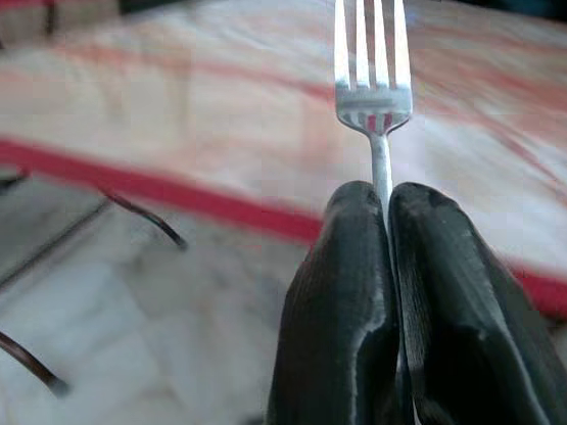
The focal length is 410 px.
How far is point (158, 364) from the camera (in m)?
0.89
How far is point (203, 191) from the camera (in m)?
0.21
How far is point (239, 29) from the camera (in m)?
0.44
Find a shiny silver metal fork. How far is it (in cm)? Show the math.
Location: (378, 108)
Edge pixels: (336, 109), (411, 104)
Apparent span = sqrt((411 - 336)^2 + (109 - 104)^2) = 75 px
True span: about 2.2 cm
Distance = focal length * true span / apparent span = 410 * 2.2 / 75 = 12.0 cm
